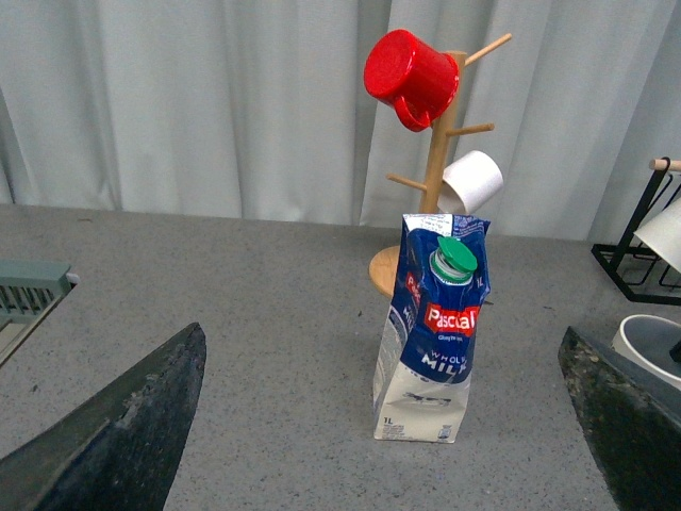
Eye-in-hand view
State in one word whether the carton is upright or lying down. Upright
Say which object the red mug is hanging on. The red mug is hanging on a wooden mug tree.
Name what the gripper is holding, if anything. Nothing
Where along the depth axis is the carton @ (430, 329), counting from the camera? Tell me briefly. Estimated at 29.0cm.
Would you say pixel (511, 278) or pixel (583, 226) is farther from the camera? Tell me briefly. I think pixel (583, 226).
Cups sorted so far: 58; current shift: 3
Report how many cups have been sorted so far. 58 cups
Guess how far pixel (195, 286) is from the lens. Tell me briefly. 55.7cm from the camera.
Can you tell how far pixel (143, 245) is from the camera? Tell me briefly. Roughly 63.2cm from the viewpoint.
